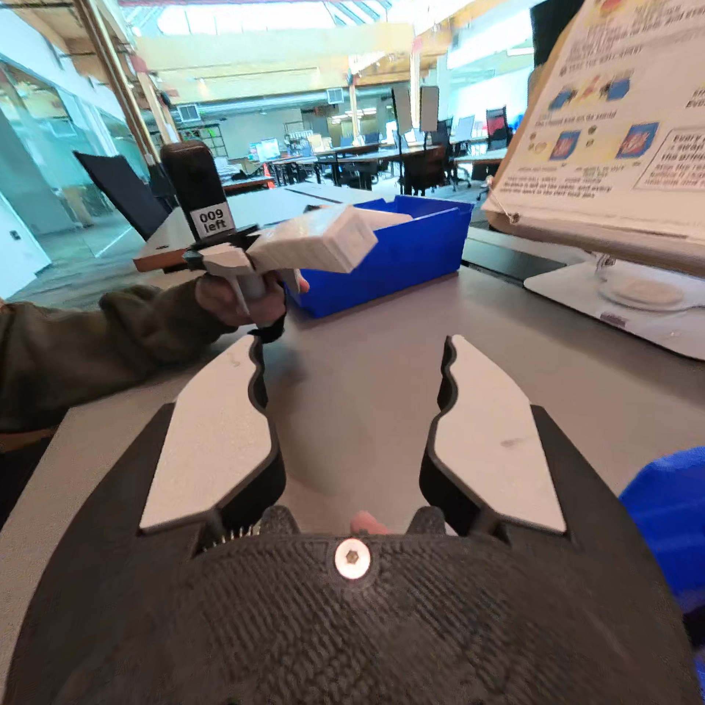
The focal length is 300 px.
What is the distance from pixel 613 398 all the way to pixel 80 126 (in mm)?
7453

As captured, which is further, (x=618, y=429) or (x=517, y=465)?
(x=618, y=429)

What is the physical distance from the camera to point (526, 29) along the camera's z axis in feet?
15.352

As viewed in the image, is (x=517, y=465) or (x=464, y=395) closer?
(x=517, y=465)

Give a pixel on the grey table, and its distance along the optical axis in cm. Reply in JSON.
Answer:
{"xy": [381, 381], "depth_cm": 29.8}

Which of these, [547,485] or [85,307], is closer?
[547,485]

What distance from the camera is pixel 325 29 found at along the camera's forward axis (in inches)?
196.40

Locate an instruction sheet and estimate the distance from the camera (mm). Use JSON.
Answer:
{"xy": [610, 133], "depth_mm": 275}

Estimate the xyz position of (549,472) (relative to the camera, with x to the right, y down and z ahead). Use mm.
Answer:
(46, 28, 68)

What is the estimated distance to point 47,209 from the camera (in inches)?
161.73

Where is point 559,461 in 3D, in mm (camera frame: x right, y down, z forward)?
(50, 26, 71)

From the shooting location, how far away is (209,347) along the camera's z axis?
39.9 cm

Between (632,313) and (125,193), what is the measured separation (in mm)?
1524

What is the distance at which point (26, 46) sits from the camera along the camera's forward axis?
13.466 feet

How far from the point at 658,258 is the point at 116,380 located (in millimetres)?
529

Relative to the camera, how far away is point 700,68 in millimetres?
230

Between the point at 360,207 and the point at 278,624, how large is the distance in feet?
2.051

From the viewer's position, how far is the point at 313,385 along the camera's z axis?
1.002ft

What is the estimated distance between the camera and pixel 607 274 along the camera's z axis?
401mm
